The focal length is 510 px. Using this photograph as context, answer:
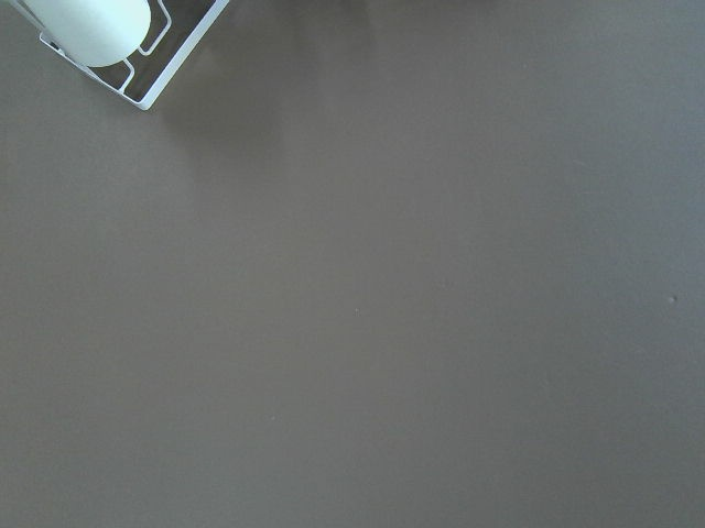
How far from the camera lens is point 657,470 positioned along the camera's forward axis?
1.291 feet

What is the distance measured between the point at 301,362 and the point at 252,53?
11.45 inches

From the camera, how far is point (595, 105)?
1.463ft

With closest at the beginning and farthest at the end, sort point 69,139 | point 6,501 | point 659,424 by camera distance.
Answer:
point 659,424 → point 6,501 → point 69,139

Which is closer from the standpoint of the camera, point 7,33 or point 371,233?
point 371,233

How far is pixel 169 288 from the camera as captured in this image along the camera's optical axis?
17.74 inches

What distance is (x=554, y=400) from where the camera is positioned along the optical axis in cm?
40.8

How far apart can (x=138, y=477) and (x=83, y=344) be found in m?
0.124

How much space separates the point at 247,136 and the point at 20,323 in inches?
10.37

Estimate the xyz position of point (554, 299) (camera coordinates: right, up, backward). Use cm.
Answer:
(16.6, -2.7, -42.2)

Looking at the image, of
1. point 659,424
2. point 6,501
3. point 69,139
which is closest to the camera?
point 659,424

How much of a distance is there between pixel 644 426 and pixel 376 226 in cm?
26.7

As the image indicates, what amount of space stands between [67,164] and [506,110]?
405 mm

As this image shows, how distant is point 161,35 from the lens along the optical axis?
0.474m

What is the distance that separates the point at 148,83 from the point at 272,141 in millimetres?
132

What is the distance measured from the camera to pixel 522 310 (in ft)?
1.385

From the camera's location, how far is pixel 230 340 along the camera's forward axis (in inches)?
17.26

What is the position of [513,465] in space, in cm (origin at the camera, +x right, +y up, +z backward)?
(12.6, -15.7, -40.3)

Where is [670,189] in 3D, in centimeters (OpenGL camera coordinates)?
(26.6, 6.5, -42.9)

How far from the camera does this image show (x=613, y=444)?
1.310 feet

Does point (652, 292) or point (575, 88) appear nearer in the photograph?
point (652, 292)

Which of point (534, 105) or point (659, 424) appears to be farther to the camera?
point (534, 105)

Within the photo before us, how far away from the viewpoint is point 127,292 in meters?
0.453
